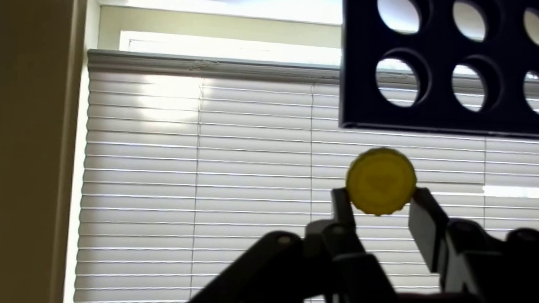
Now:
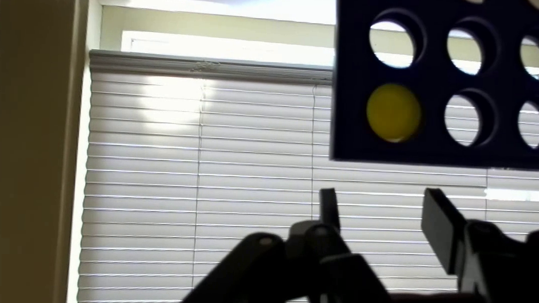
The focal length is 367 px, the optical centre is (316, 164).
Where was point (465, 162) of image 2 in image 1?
[474, 127]
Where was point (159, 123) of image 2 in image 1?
[157, 122]
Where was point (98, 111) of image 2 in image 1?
[96, 111]
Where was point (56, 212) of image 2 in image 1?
[53, 212]
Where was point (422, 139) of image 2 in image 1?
[431, 104]
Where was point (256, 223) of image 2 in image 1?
[255, 222]
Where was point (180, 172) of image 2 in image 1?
[179, 171]
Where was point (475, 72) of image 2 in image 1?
[480, 40]
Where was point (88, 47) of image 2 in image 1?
[87, 47]
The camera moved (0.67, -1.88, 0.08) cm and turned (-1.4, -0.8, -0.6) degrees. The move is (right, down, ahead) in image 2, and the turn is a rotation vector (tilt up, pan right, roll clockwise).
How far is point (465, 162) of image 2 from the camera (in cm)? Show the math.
In image 1: (474, 127)
Lens distortion: small
Corrected for the turn = (474, 127) rotated by (1.4, 0.8, 0.6) degrees = (481, 119)
Shift in y = 119 - 162 = -43 px
Pixels from centre = 119 - 164 = -45 px
Depth = (focal length * move down - pixels from centre * move ahead) / shift = (367 * (-1.88) - (-45) * 0.08) / (-43) = (-689.96 - (-3.6)) / (-43) = -686.36 / (-43) = 16.0 cm
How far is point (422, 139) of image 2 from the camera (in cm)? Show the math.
In image 1: (431, 104)
Lens distortion: small
Corrected for the turn = (431, 104) rotated by (1.4, 0.8, 0.6) degrees = (438, 96)
Shift in y = 96 - 139 = -43 px
Pixels from centre = 96 - 164 = -68 px
Depth = (focal length * move down - pixels from centre * move ahead) / shift = (367 * (-1.88) - (-68) * 0.08) / (-43) = (-689.96 - (-5.44)) / (-43) = -684.52 / (-43) = 15.9 cm
